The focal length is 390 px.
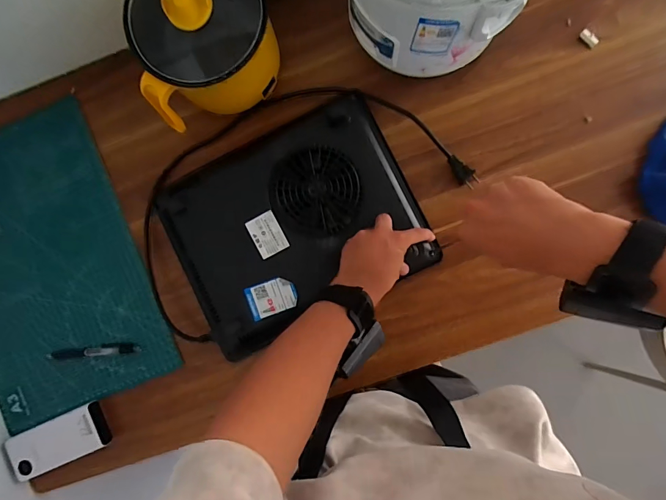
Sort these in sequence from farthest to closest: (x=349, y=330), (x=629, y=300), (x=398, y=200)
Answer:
(x=398, y=200)
(x=349, y=330)
(x=629, y=300)

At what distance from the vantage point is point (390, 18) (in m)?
0.435

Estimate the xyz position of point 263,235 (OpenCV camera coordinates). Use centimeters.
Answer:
(-9.4, -2.0, 52.1)

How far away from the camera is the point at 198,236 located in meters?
0.519

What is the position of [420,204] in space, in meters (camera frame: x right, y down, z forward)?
(0.124, -0.065, 0.552)

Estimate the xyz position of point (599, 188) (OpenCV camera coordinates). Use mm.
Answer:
(374, -86, 543)

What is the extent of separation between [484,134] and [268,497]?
0.517 meters

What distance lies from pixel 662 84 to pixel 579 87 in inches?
4.22

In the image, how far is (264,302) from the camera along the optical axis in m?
0.520

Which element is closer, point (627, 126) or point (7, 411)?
point (627, 126)

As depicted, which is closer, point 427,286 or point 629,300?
point 629,300

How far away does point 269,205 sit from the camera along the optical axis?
525mm

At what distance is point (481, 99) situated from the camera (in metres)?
0.557

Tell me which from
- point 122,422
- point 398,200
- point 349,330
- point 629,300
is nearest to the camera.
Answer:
point 629,300

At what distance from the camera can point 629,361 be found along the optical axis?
1.120 meters

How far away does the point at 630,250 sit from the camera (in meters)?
0.258

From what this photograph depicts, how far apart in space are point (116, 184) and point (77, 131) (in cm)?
10.4

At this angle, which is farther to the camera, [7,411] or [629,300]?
[7,411]

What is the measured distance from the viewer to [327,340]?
0.339m

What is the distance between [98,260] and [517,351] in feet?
4.383

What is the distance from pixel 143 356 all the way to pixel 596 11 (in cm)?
84.0

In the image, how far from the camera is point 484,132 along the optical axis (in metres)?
0.556

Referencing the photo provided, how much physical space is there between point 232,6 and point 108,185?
332mm
